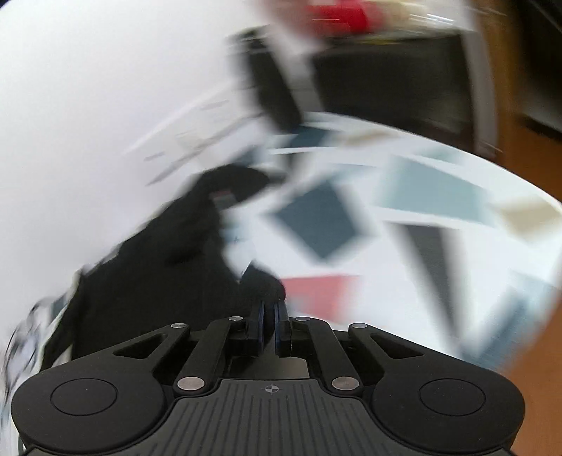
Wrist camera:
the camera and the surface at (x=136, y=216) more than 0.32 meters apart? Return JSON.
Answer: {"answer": true}
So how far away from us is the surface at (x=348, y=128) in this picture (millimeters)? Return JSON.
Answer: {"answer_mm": 426}
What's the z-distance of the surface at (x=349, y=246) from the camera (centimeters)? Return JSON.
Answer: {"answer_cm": 25.7}
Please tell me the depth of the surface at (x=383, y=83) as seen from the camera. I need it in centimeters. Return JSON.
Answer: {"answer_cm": 34.7}
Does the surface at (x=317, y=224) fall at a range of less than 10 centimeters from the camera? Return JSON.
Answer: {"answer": false}
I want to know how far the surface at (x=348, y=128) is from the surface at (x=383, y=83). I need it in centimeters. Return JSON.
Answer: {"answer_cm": 11.0}
